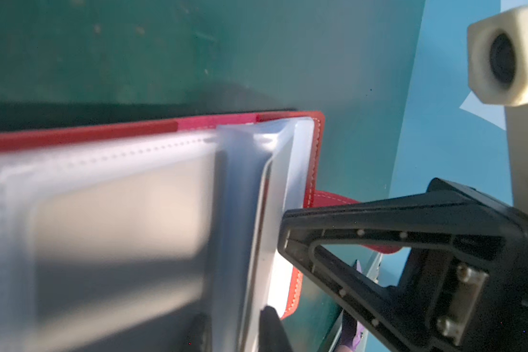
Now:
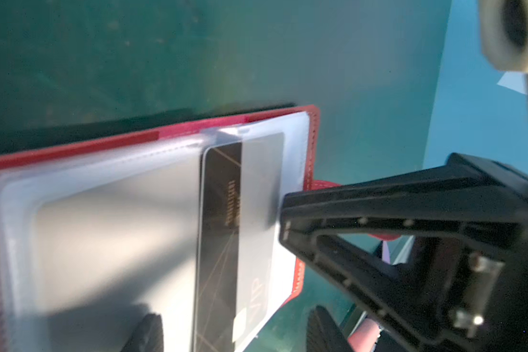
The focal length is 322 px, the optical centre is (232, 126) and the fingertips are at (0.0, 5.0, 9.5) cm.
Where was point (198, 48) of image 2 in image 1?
[188, 44]
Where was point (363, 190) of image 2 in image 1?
[361, 205]
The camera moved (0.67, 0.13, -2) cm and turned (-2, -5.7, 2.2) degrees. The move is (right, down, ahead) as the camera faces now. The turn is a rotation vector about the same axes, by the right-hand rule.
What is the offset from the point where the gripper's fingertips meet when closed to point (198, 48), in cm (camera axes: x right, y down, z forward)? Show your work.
In image 1: (188, 44)
Lens distortion: small
Corrected for the turn = (188, 44) rotated by (2, 5.7, -2.2) degrees = (217, 34)
Shift in x = 217 − 198 = 19 px
Pixels from centre = 217 − 232 = -15 px
Depth = (focal length × move right − pixels from centre × move ahead) ÷ shift = (322 × 0.67 − (-15) × (-2)) ÷ 19 = (215.74 − 30) ÷ 19 = 185.74 ÷ 19 = 9.8 cm
Right of the camera ≈ -1.0 cm
Down from the camera ≈ -2.2 cm
Offset = (right, down, depth) − fingertips = (-1.0, -2.2, 9.8) − (0.0, 5.0, 9.5) = (-1.0, -7.2, 0.3) cm
Would closing now pinch that exact spot? no
